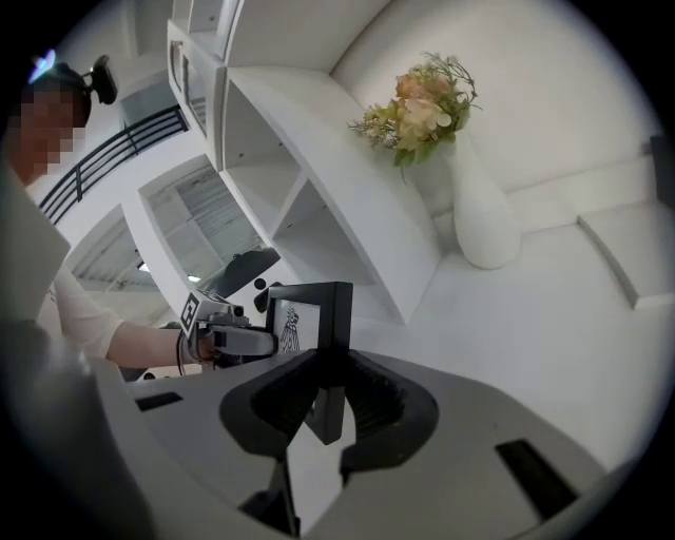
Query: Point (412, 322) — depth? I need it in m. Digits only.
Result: 0.219
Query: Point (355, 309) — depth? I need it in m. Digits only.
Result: 0.343
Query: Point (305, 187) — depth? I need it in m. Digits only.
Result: 0.203
